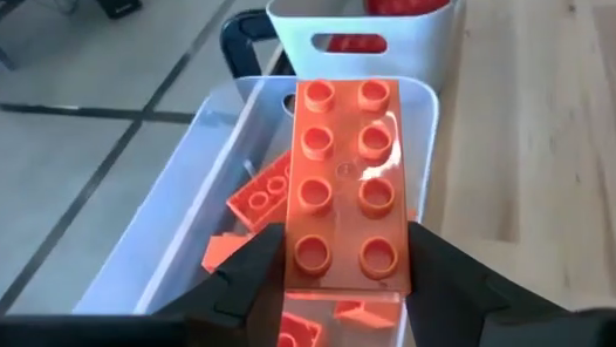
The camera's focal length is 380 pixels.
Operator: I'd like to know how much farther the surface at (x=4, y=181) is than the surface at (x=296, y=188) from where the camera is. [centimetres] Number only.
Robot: 168.2
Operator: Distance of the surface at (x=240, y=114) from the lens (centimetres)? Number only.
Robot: 26.4
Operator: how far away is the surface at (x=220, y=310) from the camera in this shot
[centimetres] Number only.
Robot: 6.0
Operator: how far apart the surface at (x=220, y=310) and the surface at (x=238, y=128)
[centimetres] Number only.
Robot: 21.8
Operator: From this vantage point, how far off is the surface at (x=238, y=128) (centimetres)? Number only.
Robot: 26.8
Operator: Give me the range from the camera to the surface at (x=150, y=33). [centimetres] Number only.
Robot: 243.0
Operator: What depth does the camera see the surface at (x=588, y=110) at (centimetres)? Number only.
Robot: 26.3
